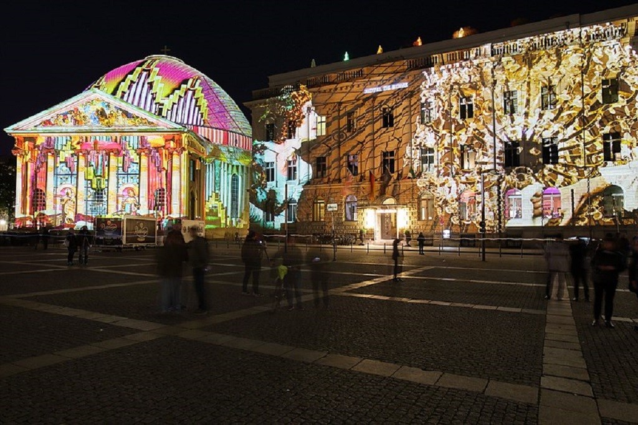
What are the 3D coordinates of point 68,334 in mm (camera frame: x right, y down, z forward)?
(-4469, 2176, 8422)

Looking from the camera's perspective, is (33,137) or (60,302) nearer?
(60,302)

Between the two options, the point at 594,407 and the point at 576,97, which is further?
the point at 576,97

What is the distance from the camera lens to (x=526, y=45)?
133ft

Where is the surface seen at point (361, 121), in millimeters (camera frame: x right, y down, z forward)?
(4277, -9315, 48062)

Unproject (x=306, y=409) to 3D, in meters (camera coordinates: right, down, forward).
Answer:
(-0.13, 2.16, 5.16)

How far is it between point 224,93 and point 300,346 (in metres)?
76.1

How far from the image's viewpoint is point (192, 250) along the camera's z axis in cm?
1092

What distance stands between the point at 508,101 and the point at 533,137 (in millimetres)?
3978

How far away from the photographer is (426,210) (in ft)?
145

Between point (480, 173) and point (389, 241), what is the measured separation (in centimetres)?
1029

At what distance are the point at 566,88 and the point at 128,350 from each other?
135 ft

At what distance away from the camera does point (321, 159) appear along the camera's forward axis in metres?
50.5

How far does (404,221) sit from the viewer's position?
44.4 m

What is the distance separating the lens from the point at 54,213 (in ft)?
197

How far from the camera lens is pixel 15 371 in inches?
248

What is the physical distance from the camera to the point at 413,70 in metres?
45.1

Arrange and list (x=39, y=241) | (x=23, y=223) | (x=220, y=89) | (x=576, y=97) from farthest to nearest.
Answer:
(x=220, y=89) > (x=23, y=223) > (x=39, y=241) > (x=576, y=97)

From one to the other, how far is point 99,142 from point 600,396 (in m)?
64.1

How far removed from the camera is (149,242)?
130 feet

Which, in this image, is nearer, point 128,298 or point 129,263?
point 128,298

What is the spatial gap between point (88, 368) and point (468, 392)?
505cm

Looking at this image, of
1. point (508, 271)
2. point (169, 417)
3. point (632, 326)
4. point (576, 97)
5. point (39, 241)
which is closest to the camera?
point (169, 417)
